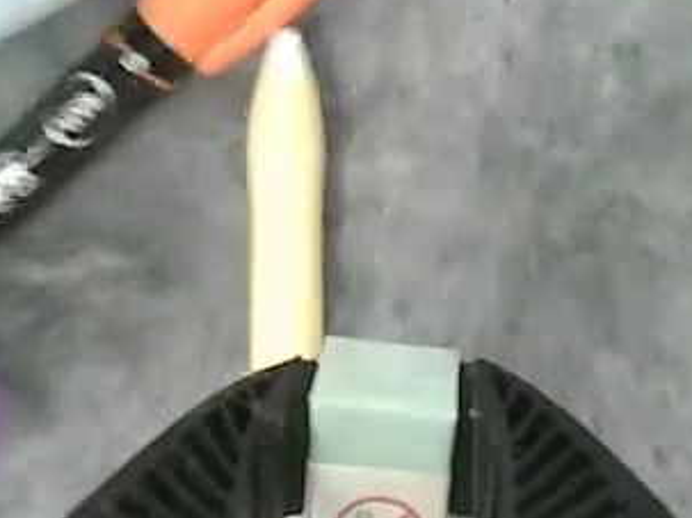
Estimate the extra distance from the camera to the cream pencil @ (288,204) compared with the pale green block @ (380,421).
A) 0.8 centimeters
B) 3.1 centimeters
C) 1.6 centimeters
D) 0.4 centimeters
B)

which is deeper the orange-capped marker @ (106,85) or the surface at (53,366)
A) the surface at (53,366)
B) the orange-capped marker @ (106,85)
A)

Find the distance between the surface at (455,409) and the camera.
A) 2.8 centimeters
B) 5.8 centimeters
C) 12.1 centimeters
C)

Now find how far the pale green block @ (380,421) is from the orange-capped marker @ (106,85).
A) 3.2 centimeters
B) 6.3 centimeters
B)

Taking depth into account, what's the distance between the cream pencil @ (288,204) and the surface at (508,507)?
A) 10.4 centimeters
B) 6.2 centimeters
B)

